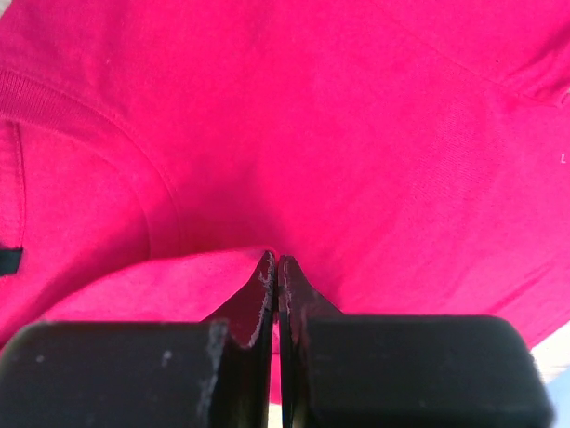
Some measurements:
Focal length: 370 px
Am I right that pixel [97, 204] is closer to the camera than pixel [42, 111], or not? Yes or no?
No.

How much more remote from the camera is pixel [115, 188] than pixel [158, 67], in inches?
1.0 in.

What is the distance between the camera and pixel [124, 136], in inches?
6.4 in.

